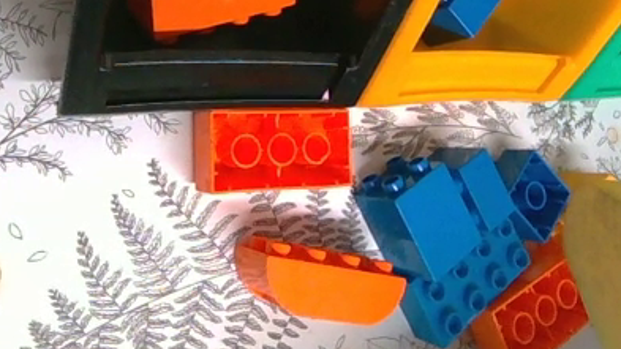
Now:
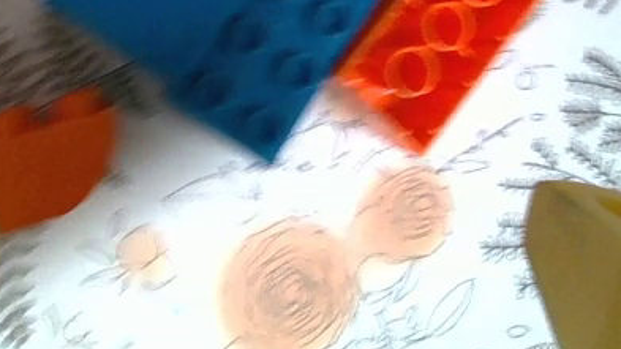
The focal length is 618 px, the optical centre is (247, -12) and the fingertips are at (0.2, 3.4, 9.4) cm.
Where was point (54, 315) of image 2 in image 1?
out of view
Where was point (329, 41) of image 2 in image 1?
[493, 290]
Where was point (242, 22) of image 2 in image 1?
[462, 260]
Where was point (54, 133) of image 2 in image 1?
[378, 278]
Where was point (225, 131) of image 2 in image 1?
[429, 317]
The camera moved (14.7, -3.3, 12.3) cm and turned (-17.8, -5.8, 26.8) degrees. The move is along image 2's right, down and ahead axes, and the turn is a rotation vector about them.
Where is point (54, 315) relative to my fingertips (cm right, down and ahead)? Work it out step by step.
Match in image 1: out of view, so can't triangulate
Depth ~ 15.5 cm
Right of the camera = (x - centre x) * depth / focal length = (54 - 247) * 15.5 / 618 = -4.8 cm
Down from the camera = (y - centre y) * depth / focal length = (315 - (-12)) * 15.5 / 618 = 8.2 cm
From the fingertips = (right, down, depth) - fingertips = (-4.8, 8.2, 15.5) - (0.2, 3.4, 9.4) = (-5.0, 4.8, 6.1) cm
Between the fingers? no
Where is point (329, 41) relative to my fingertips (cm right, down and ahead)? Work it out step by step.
Match in image 1: (493, 290)
Lens distortion: small
Corrected for the turn = (493, 290) rotated by (17.8, 5.8, -26.8) degrees = (614, -57)
Disparity in x = 614 - 329 = 285 px
Pixels from centre = 614 - 247 = 367 px
Depth = (focal length * move right - pixels from centre * move ahead) / disparity = (618 * 14.7 - 367 * 12.3) / 285 = (9084.6 - 4514.1) / 285 = 4570.5 / 285 = 16.0 cm
Right of the camera = (x - centre x) * depth / focal length = (329 - 247) * 16.0 / 618 = 2.1 cm
Down from the camera = (y - centre y) * depth / focal length = (41 - (-12)) * 16.0 / 618 = 1.4 cm
From the fingertips = (right, down, depth) - fingertips = (2.1, 1.4, 16.0) - (0.2, 3.4, 9.4) = (1.9, -2.0, 6.6) cm
Between the fingers? no
